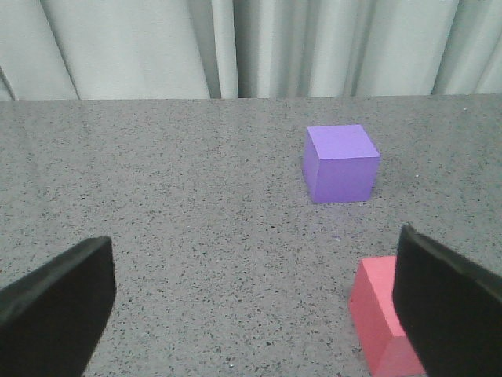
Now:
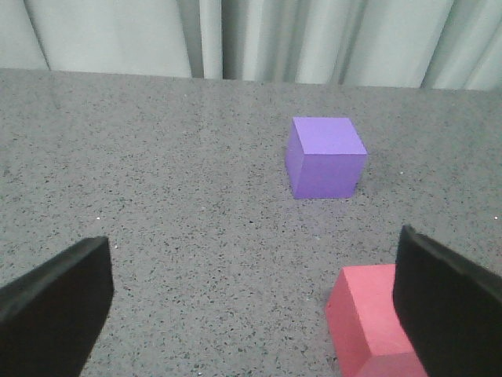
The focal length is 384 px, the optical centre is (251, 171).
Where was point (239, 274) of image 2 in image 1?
[264, 275]
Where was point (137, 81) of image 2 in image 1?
[160, 104]
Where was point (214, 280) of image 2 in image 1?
[241, 280]
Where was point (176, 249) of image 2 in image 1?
[203, 254]
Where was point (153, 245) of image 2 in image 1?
[182, 251]
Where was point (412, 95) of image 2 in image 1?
[423, 102]
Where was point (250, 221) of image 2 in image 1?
[272, 226]
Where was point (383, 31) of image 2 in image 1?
[390, 43]
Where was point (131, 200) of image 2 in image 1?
[160, 212]
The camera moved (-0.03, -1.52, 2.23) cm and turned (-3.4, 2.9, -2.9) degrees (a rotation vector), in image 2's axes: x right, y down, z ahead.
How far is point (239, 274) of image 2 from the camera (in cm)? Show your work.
Match in image 1: (264, 275)
Lens distortion: small
Without the rotation = (264, 275) rotated by (3.4, -2.9, 2.9) degrees = (240, 251)
Disparity in y = 251 − 274 = -23 px
Pixels from centre = 251 − 171 = 80 px
Depth = (focal length × move down − pixels from centre × move ahead) / disparity = (384 × (-1.52) − 80 × 2.23) / (-23) = (-583.68 − 178.4) / (-23) = -762.08 / (-23) = 33.1 cm
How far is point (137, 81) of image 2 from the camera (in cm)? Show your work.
Match in image 1: (160, 104)
Lens distortion: small
Without the rotation = (160, 104) rotated by (3.4, -2.9, 2.9) degrees = (142, 74)
Disparity in y = 74 − 81 = -7 px, too small to triangulate
Depth by eye ≈ 53.8 cm
